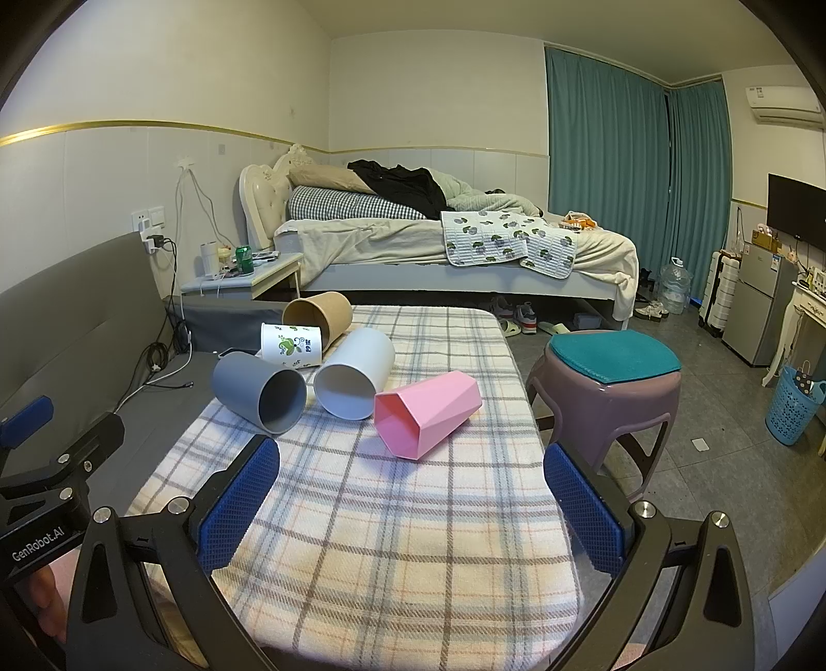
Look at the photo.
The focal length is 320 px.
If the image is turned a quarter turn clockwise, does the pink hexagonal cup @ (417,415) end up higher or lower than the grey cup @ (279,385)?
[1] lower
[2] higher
1
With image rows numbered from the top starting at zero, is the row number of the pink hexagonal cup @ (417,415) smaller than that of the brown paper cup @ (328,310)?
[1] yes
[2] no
2
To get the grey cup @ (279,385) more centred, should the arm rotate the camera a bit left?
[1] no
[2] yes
2
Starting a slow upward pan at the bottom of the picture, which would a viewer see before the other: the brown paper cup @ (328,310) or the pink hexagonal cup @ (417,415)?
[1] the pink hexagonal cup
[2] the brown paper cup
1
